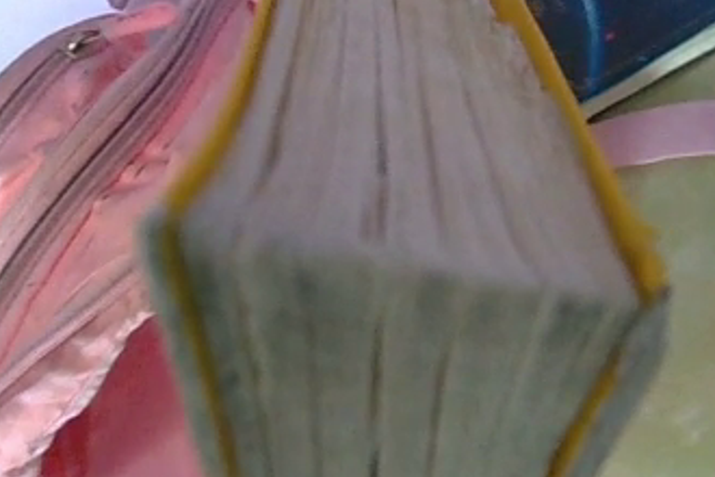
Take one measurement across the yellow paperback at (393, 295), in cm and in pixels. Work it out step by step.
True size ~ 3.2 cm
Edge pixels: (174, 197), (635, 404)
Size in pixels = sqrt((635 - 174)**2 + (404 - 197)**2) = 505 px
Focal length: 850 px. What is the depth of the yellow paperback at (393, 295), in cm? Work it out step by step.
Depth = focal length * true size / size in pixels = 850 * 3.2 / 505 = 5.4 cm
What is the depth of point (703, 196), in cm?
34.4
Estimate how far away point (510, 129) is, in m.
0.062
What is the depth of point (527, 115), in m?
0.064
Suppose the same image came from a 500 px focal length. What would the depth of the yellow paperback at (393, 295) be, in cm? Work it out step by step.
Depth = focal length * true size / size in pixels = 500 * 3.2 / 505 = 3.2 cm
